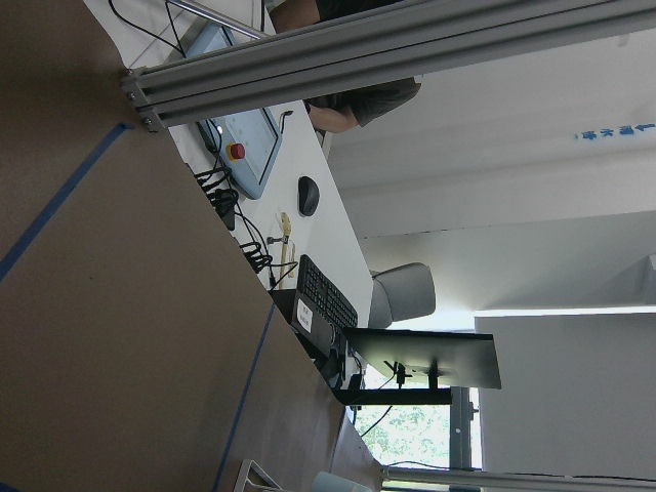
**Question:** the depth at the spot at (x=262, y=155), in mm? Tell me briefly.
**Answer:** From the lens, the spot at (x=262, y=155) is about 996 millimetres away.

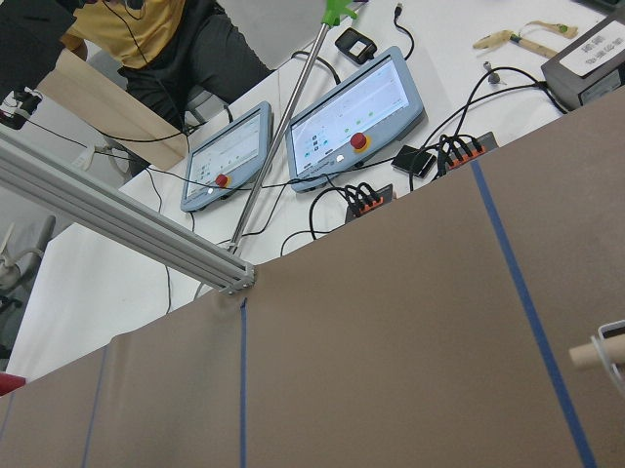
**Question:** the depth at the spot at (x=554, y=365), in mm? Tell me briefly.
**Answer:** From the lens, the spot at (x=554, y=365) is about 416 millimetres away.

